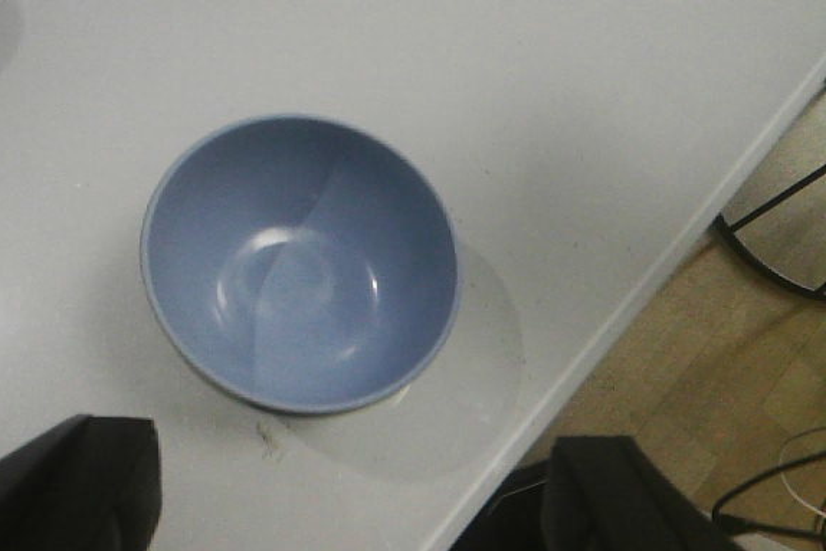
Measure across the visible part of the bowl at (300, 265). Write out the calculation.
Physical span ≈ 13.4 cm
Opposite edges: (141, 264), (456, 264)
Span in pixels = 456 - 141 = 315 px
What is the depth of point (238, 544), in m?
0.330
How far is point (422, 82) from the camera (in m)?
0.409
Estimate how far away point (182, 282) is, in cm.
30.8
